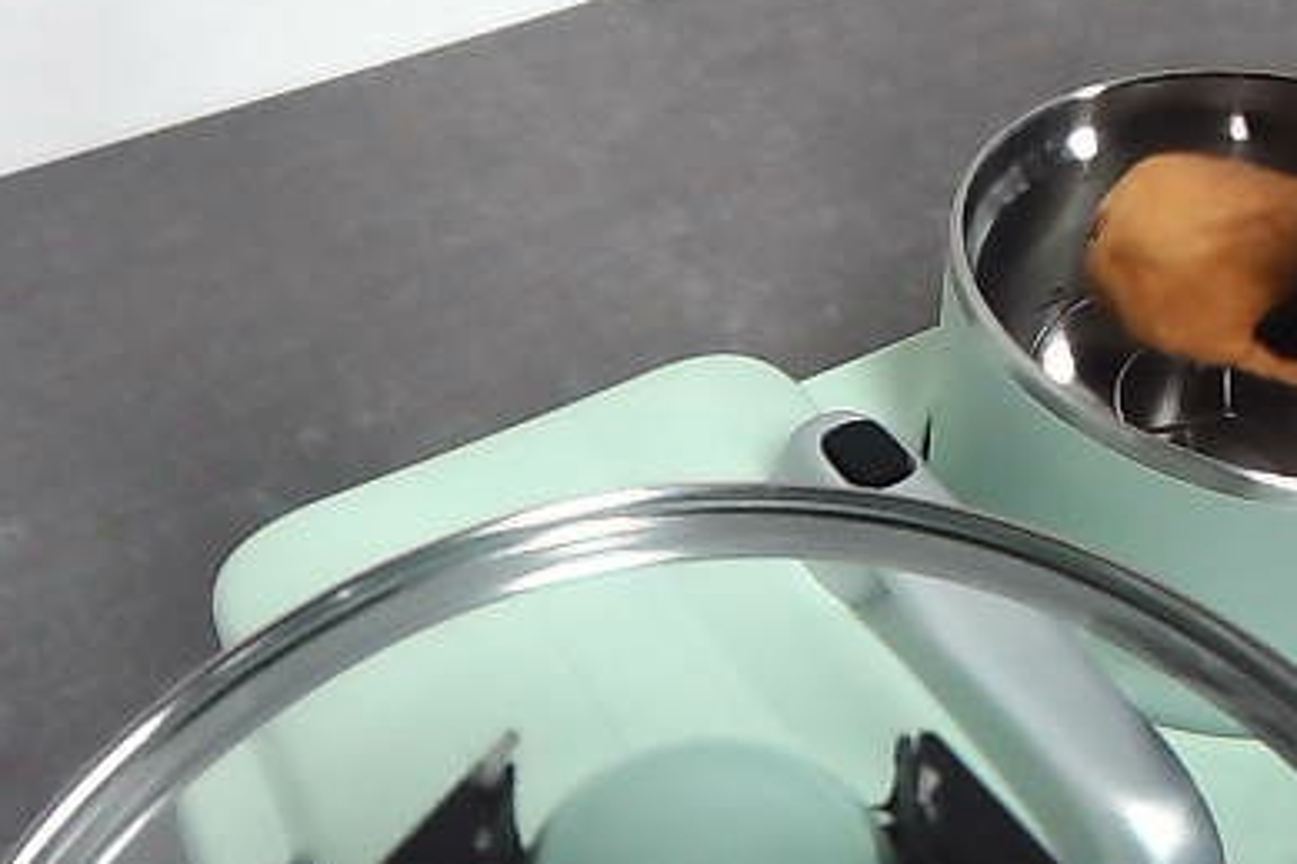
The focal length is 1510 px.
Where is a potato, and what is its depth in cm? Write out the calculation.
Position in the image: (1215, 261)
Edges: (1249, 371), (1296, 176)
Apparent size = √((1296 - 1249)² + (371 - 176)²) = 201 px
Real size ≈ 4.8 cm
Distance from the camera = focal length × real size / apparent size = 1510 × 4.8 / 201 = 36.1 cm
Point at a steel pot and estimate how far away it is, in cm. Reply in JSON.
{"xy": [1248, 512], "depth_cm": 32.6}
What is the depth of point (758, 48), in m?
0.685
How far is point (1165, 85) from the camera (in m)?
0.414
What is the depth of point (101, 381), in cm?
54.6
